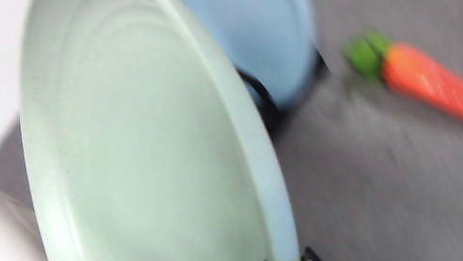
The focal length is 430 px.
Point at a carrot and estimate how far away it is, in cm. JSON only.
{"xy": [407, 70], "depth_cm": 40.4}
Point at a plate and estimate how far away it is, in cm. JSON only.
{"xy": [161, 203], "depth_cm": 17.8}
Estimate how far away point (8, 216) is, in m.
0.33
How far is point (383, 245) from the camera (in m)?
0.39
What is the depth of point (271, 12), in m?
0.41
